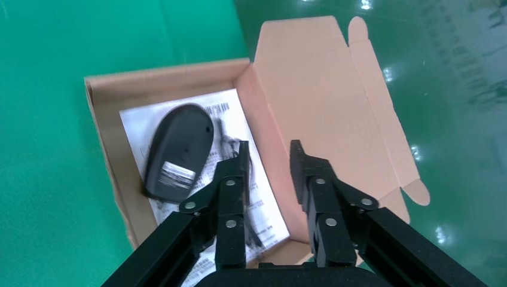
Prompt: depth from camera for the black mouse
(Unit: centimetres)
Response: 26.4 cm

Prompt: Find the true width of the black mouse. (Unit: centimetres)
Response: 5.6 cm

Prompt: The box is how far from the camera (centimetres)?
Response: 34.9 cm

